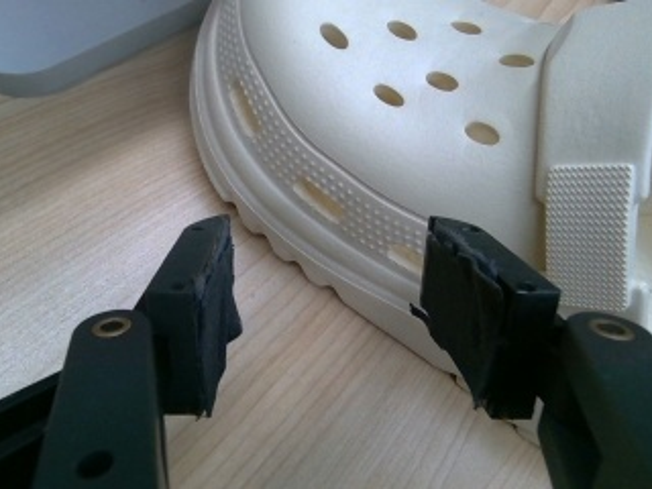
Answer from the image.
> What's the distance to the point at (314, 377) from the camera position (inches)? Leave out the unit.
6.1
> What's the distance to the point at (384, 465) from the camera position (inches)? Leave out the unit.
6.0
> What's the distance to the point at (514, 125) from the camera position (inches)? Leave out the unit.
4.8
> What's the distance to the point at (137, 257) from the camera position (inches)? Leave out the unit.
5.8
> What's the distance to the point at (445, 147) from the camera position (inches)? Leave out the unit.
4.9
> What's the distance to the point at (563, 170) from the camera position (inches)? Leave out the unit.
4.4
